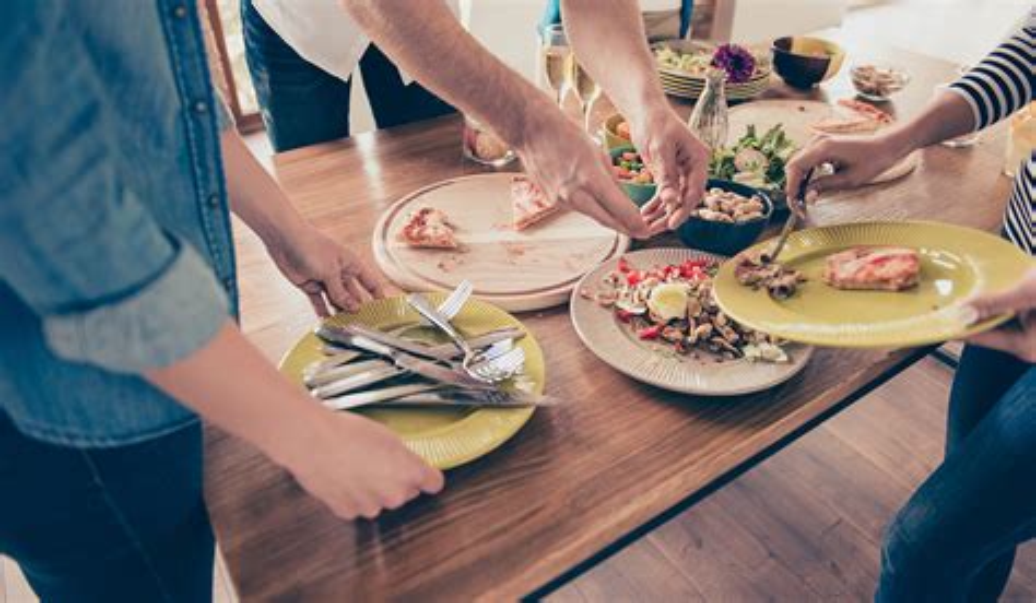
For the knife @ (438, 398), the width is 2.2 cm.
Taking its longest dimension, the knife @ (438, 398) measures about 22.7 cm.
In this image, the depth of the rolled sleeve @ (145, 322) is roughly 69.8 cm.
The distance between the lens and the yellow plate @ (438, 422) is 95.4 cm.
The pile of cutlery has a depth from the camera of 96.4 cm.
